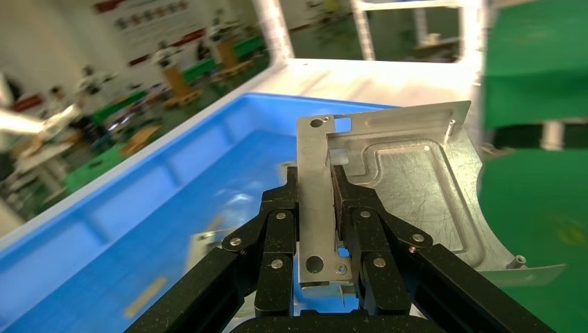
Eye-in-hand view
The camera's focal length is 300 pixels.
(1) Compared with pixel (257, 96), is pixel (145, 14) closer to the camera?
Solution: no
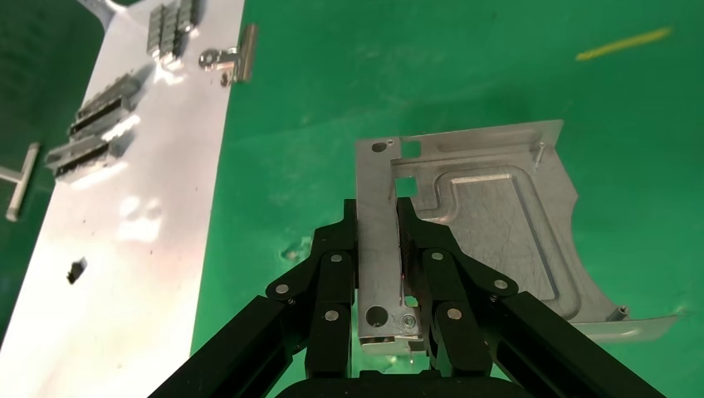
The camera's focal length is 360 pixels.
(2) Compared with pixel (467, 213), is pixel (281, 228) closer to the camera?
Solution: no
